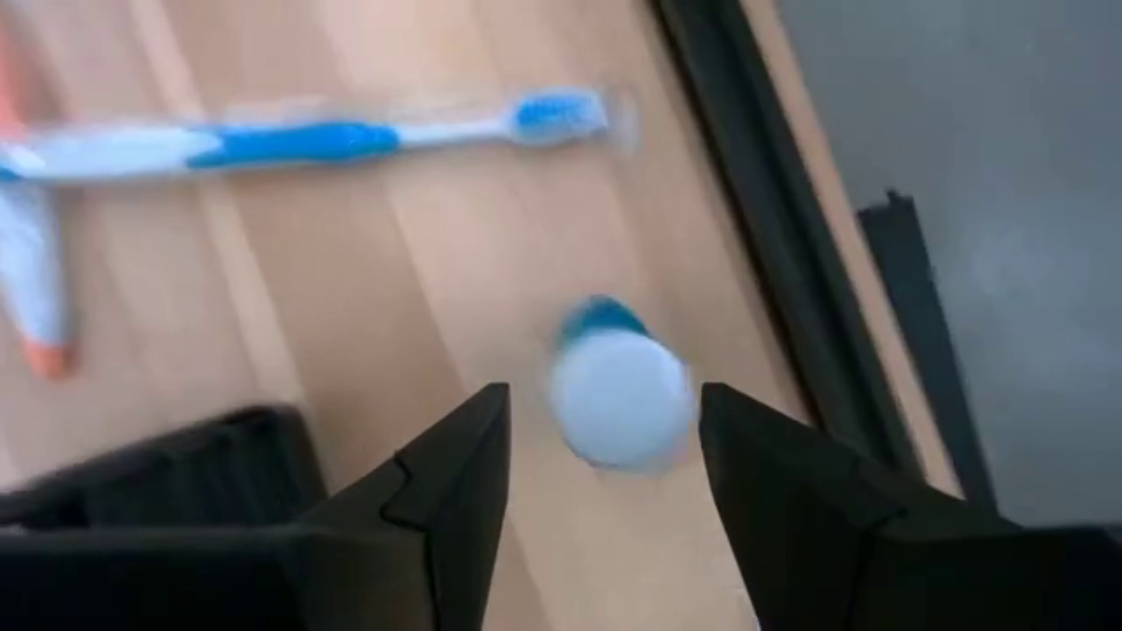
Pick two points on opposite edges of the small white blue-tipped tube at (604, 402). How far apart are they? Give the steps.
True size ≈ 2.2 cm
Edges: (567, 441), (662, 345)
Size in pixels = √((662 − 567)² + (441 − 345)²) = 135 px
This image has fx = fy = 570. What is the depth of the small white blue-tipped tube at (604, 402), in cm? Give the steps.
Depth = focal length × true size ÷ size in pixels = 570 × 2.2 ÷ 135 = 9.3 cm
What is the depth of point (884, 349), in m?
0.168
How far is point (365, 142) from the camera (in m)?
0.175
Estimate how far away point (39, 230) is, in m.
0.175
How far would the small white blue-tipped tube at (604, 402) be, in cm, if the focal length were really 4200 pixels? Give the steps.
Depth = focal length × true size ÷ size in pixels = 4200 × 2.2 ÷ 135 = 68.4 cm
